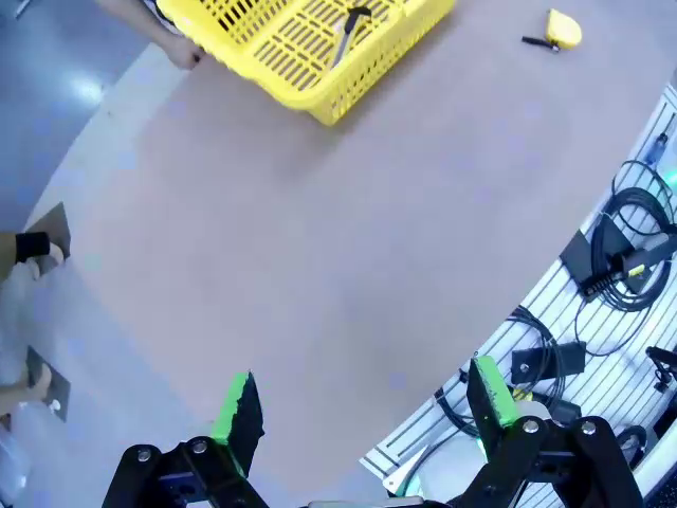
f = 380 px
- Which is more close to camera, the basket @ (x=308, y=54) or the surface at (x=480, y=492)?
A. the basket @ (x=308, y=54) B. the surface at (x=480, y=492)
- B
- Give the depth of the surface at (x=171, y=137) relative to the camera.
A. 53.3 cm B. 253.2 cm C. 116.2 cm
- A
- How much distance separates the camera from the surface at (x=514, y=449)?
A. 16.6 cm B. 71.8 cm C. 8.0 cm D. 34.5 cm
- C
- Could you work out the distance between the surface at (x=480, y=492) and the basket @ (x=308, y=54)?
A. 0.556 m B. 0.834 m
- A
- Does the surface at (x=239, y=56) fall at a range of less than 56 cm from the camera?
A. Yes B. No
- A
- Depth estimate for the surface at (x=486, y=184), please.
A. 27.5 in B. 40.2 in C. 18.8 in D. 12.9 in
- C
